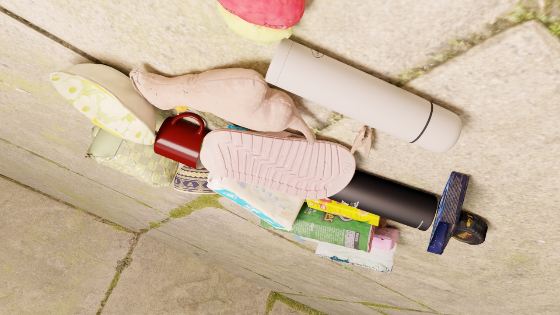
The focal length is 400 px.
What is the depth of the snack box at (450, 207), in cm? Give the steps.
Edges: (459, 172), (437, 254)
True size parallel to the image plane ≈ 13.1 cm
Size in the image = √((459 − 437)² + (254 − 172)²) = 85 px
Distance = focal length × true size / size in the image = 400 × 13.1 / 85 = 61.6 cm
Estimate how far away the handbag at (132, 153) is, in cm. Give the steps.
Edges: (92, 140), (175, 175)
True size parallel to the image plane ≈ 18.9 cm
Size in the image = √((175 − 92)² + (175 − 140)²) = 90 px
Distance = focal length × true size / size in the image = 400 × 18.9 / 90 = 84.0 cm
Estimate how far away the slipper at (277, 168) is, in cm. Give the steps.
Edges: (199, 155), (353, 175)
True size parallel to the image plane ≈ 24.6 cm
Size in the image = √((353 − 199)² + (175 − 155)²) = 155 px
Distance = focal length × true size / size in the image = 400 × 24.6 / 155 = 63.5 cm
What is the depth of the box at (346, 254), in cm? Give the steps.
Edges: (296, 239), (397, 239)
True size parallel to the image plane ≈ 22.5 cm
Size in the image = 397 − 296 = 101 px
Distance = focal length × true size / size in the image = 400 × 22.5 / 101 = 89.1 cm
